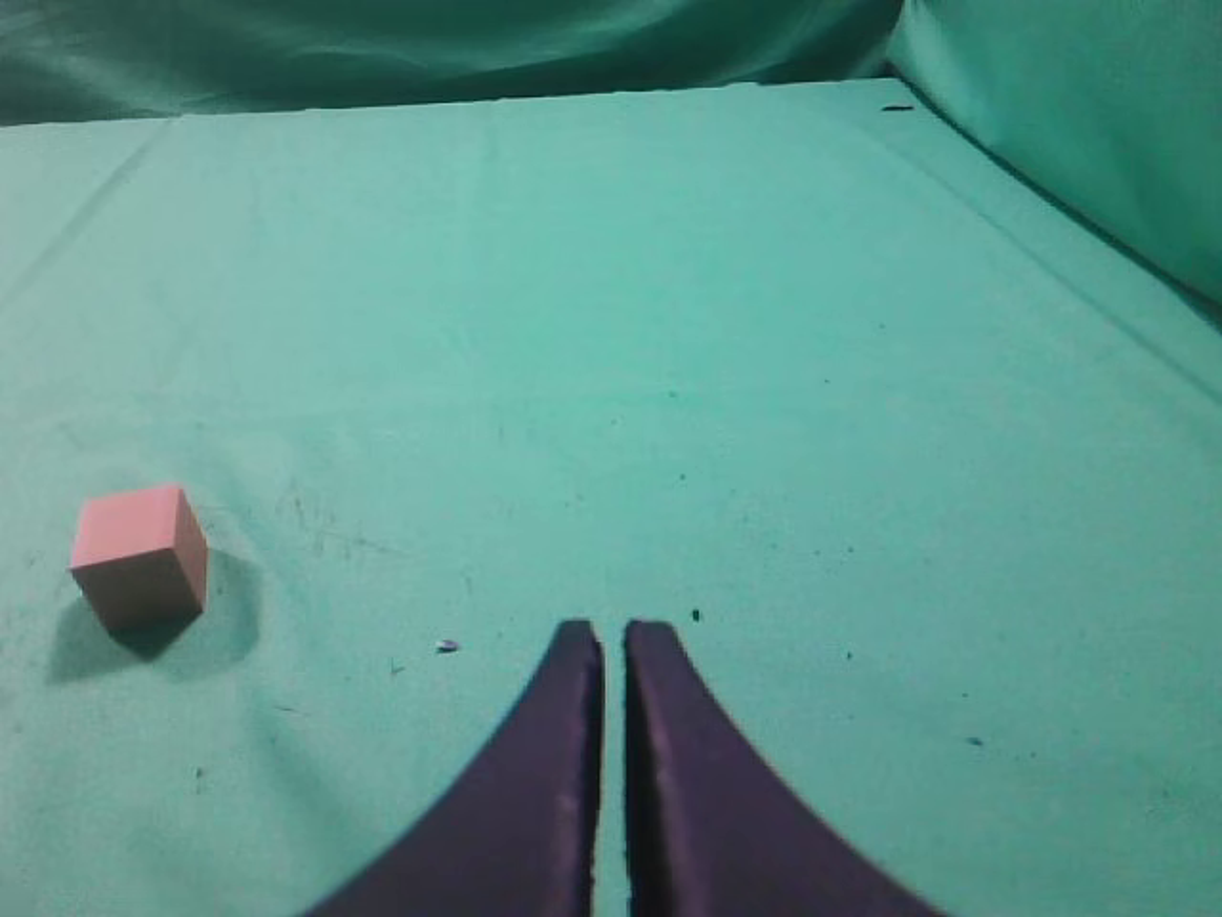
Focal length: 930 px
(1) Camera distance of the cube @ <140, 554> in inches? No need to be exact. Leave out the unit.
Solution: 11
